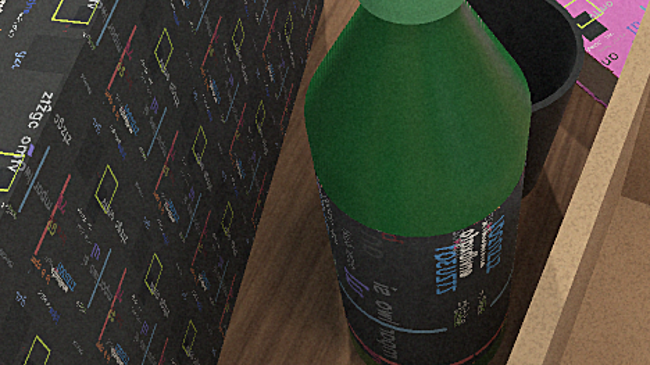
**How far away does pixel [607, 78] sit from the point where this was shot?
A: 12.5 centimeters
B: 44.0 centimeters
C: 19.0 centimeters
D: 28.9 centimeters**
B: 44.0 centimeters

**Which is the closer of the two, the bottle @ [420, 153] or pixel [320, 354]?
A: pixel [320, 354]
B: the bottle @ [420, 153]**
B: the bottle @ [420, 153]

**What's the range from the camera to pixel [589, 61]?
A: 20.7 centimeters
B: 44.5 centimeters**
B: 44.5 centimeters

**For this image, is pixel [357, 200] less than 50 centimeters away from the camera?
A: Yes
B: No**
A: Yes

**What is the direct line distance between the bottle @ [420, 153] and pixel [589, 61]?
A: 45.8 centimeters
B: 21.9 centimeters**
B: 21.9 centimeters

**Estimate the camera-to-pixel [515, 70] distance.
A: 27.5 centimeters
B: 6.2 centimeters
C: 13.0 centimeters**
A: 27.5 centimeters

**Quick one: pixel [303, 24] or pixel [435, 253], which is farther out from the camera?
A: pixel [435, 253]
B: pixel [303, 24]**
B: pixel [303, 24]

